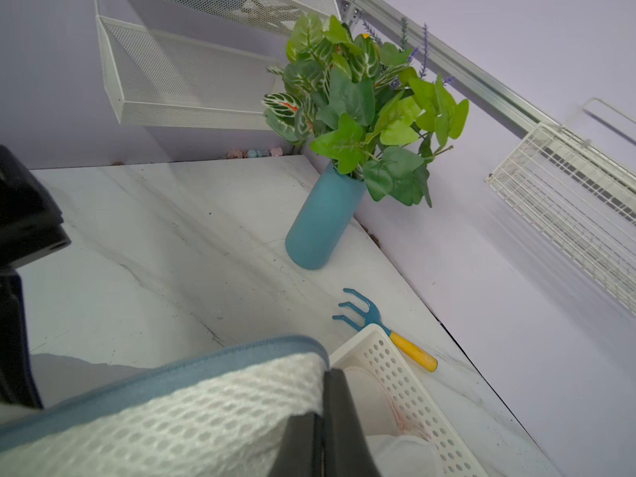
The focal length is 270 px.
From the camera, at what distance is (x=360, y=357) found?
467mm

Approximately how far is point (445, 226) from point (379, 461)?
1.338 ft

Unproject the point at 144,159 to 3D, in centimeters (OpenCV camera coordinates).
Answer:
(-38.5, -16.3, 59.4)

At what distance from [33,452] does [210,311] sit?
14.55 inches

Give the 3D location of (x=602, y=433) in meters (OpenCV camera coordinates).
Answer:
(0.465, 0.297, 0.437)

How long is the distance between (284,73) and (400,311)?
47.9 cm

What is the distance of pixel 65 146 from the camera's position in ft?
1.620

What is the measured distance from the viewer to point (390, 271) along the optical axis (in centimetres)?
64.8

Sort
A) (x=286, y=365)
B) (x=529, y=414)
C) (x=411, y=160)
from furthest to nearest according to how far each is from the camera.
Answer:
(x=529, y=414) → (x=411, y=160) → (x=286, y=365)

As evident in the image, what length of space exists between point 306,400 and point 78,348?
39.6 centimetres

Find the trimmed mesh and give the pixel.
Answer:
(190, 413)

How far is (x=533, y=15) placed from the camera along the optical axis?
39.1 centimetres

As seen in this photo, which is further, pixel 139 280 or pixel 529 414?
pixel 529 414

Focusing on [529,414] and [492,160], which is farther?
[529,414]

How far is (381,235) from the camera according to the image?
678 mm

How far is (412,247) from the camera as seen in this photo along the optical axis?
618 millimetres

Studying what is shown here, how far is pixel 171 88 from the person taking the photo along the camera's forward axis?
48.9cm

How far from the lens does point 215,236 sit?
1.691 feet
